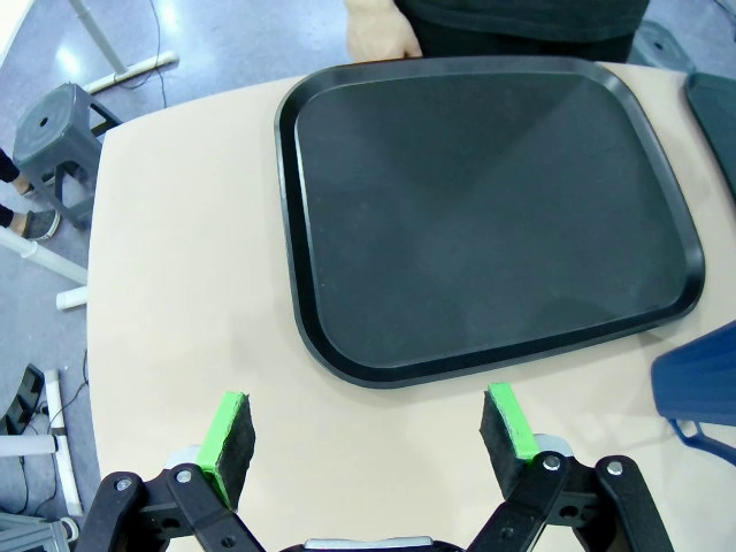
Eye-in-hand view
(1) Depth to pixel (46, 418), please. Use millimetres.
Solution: I'd say 1031 millimetres.
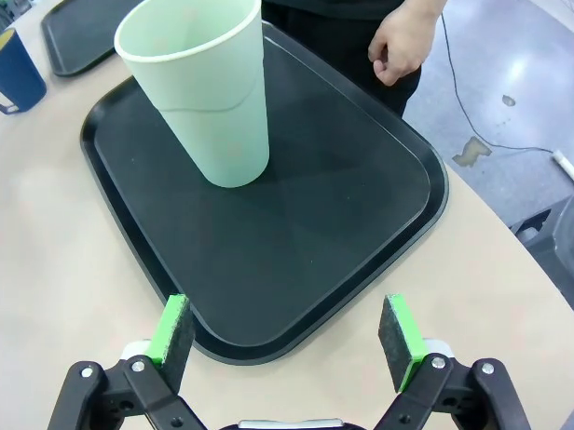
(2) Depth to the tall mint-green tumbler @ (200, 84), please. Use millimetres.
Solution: I'd say 170 millimetres.
